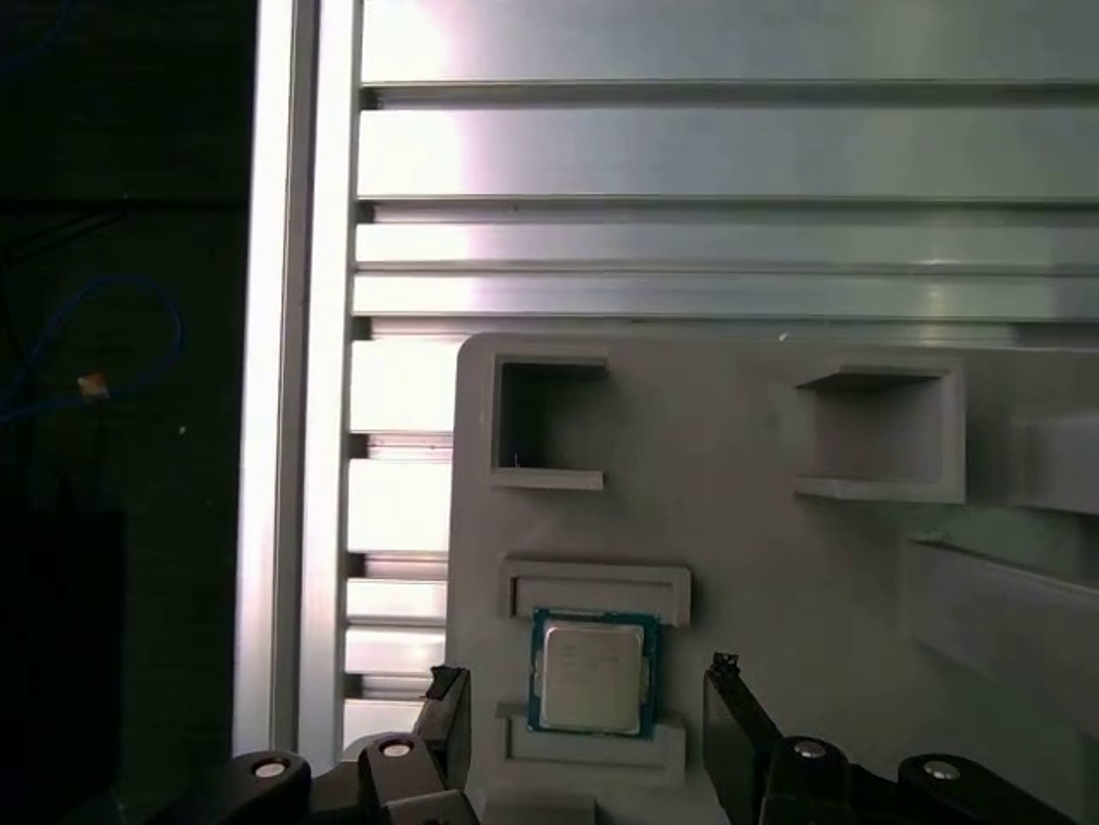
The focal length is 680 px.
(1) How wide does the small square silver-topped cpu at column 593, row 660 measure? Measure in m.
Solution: 0.031
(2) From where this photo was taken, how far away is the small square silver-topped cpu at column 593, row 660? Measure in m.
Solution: 0.201
